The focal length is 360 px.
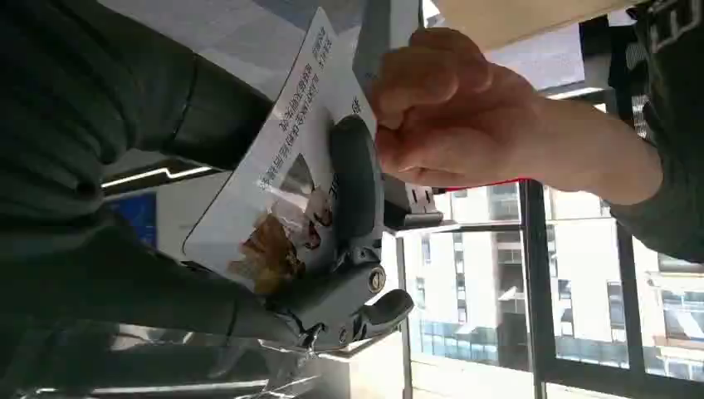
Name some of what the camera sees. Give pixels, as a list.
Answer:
- card [286,178]

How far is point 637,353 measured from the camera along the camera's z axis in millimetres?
2675

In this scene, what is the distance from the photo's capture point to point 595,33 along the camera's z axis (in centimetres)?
74.2

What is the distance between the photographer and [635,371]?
104.91 inches

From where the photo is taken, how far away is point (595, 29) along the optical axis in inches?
29.14

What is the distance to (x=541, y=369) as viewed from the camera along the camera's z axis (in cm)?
303.5
